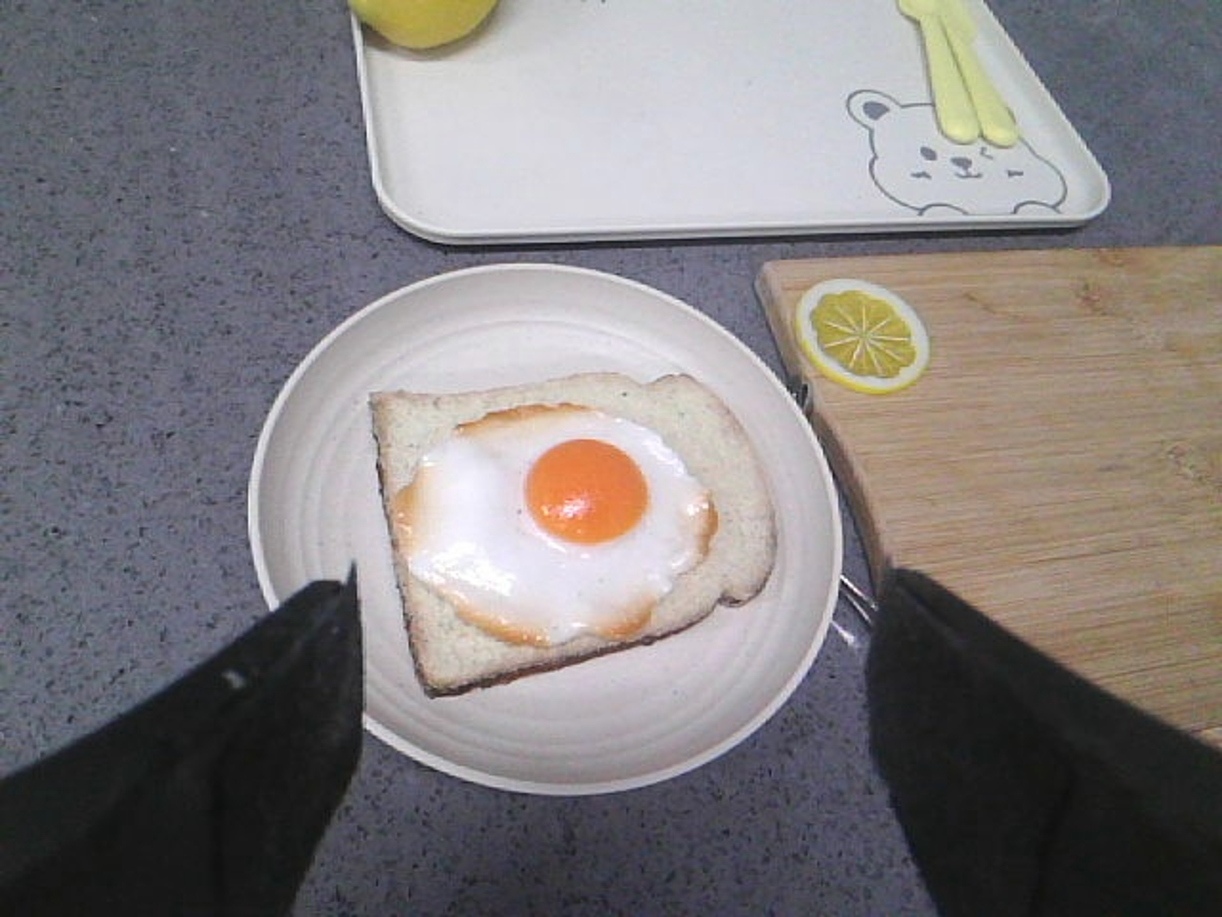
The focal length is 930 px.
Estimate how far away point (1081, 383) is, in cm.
40.5
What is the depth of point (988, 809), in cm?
8.4
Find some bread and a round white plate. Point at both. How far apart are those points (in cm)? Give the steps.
Bread: at (455, 658), depth ≈ 28.5 cm
Round white plate: at (634, 717), depth ≈ 29.6 cm
Difference in the image plane ≈ 5.9 cm
Depth difference = 29.6 - 28.5 = 1.1 cm
Straight-line distance = √(difference in the image plane² + depth difference²) = √(5.9² + 1.1²) = 6.0 cm
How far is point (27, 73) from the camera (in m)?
0.409
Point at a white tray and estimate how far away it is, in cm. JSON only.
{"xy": [583, 119], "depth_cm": 46.1}
